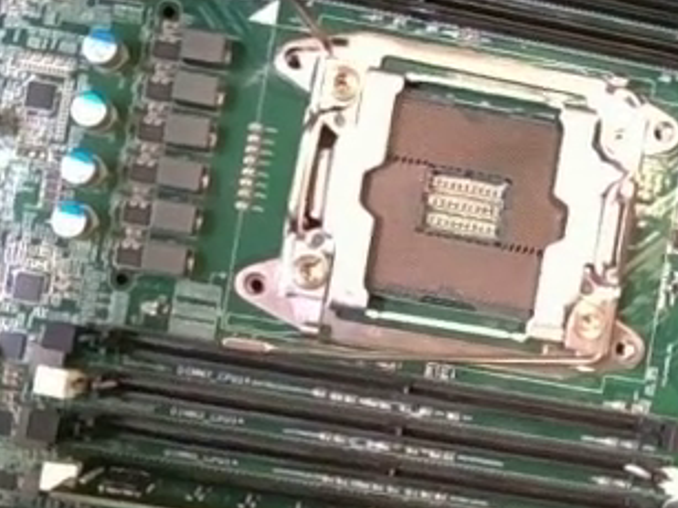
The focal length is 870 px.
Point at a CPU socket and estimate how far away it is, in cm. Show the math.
Pixel: (458, 224)
Edge pixels: (294, 183), (626, 243)
Size in the image = √((626 − 294)² + (243 − 183)²) = 337 px
Actual size ≈ 8.4 cm
Depth = focal length × actual size / size in the image = 870 × 8.4 / 337 = 21.7 cm
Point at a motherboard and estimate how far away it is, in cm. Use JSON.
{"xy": [522, 268], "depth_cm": 21.8}
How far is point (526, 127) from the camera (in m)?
0.22
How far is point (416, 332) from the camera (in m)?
0.22
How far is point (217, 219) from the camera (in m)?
0.21
